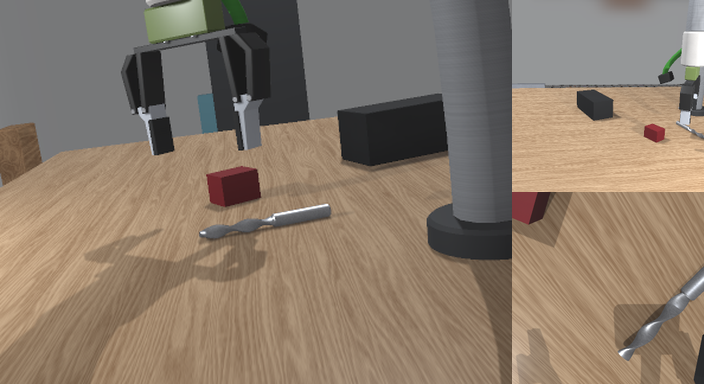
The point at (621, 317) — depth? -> roughly 171 millimetres
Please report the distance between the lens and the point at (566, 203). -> roughly 140 millimetres
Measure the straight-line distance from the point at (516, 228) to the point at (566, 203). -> roughly 36 millimetres
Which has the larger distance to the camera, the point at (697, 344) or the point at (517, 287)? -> the point at (697, 344)
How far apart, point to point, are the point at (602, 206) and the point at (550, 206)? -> roughly 32 millimetres
